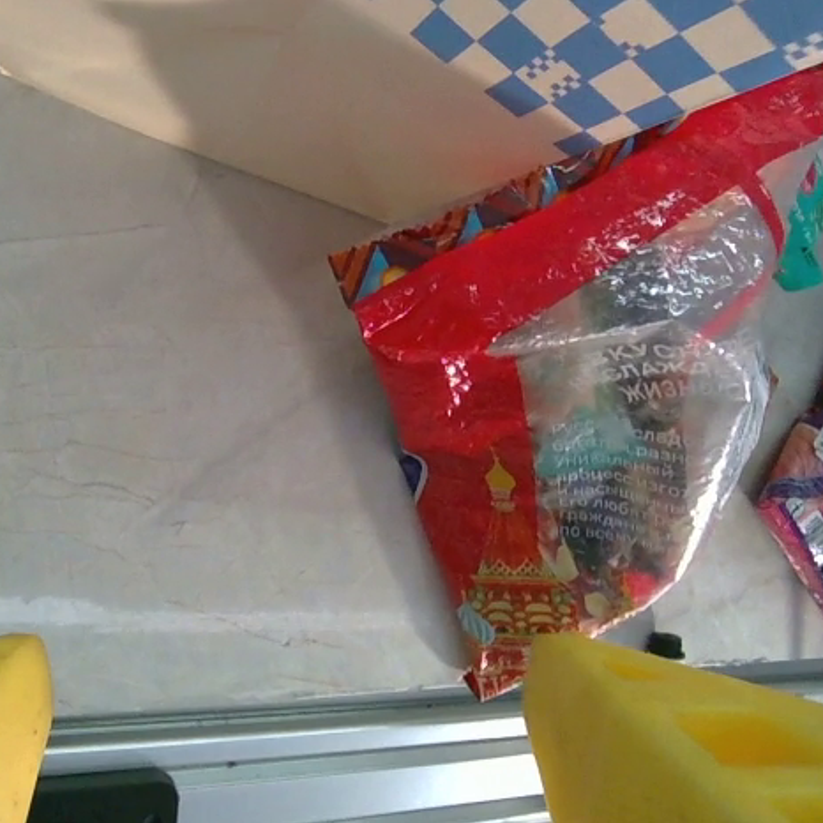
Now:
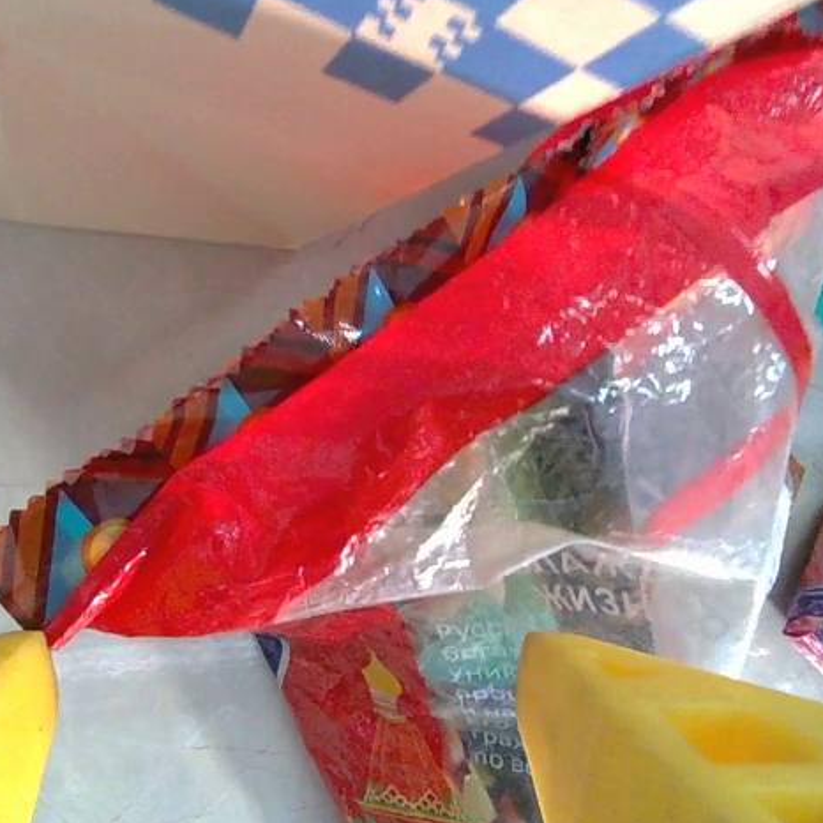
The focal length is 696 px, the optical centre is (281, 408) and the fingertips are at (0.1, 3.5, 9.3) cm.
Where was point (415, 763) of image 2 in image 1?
[518, 541]
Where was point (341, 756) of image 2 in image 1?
[462, 544]
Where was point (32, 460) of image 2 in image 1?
[274, 307]
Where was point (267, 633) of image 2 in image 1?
[414, 453]
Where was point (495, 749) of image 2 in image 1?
[576, 523]
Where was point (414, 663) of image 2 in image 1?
[529, 458]
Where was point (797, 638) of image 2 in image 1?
[765, 510]
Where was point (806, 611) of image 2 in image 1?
[772, 495]
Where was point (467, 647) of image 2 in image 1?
[569, 440]
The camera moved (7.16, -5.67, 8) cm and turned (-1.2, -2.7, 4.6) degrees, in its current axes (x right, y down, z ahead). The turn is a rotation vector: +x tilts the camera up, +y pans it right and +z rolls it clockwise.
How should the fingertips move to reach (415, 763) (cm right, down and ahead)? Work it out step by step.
In image 1: (518, 541)
Lens distortion: small
Without the rotation = (518, 541) rotated by (1.2, 2.7, -4.6) degrees = (564, 507)
Disparity in y = 507 - 763 = -256 px
Pixels from centre = 507 - 408 = 99 px
Depth = (focal length * move down - pixels from centre * move ahead) / disparity = (696 * (-5.67) - 99 * 8) / (-256) = (-3946.32 - 792) / (-256) = -4738.32 / (-256) = 18.5 cm
Right of the camera = (x - centre x) * depth / focal length = (415 - 281) * 18.5 / 696 = 3.6 cm
Down from the camera = (y - centre y) * depth / focal length = (763 - 408) * 18.5 / 696 = 9.4 cm
From the fingertips = (right, down, depth) - fingertips = (3.6, 9.4, 18.5) - (0.1, 3.5, 9.3) = (3.5, 5.9, 9.2) cm
Between the fingers? no
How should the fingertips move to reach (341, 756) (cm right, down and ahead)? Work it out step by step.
In image 1: (462, 544)
Lens distortion: small
Without the rotation = (462, 544) rotated by (1.2, 2.7, -4.6) degrees = (507, 514)
Disparity in y = 514 - 756 = -242 px
Pixels from centre = 514 - 408 = 106 px
Depth = (focal length * move down - pixels from centre * move ahead) / disparity = (696 * (-5.67) - 106 * 8) / (-242) = (-3946.32 - 848) / (-242) = -4794.32 / (-242) = 19.8 cm
Right of the camera = (x - centre x) * depth / focal length = (341 - 281) * 19.8 / 696 = 1.7 cm
Down from the camera = (y - centre y) * depth / focal length = (756 - 408) * 19.8 / 696 = 9.9 cm
From the fingertips = (right, down, depth) - fingertips = (1.7, 9.9, 19.8) - (0.1, 3.5, 9.3) = (1.6, 6.4, 10.5) cm
Between the fingers? no
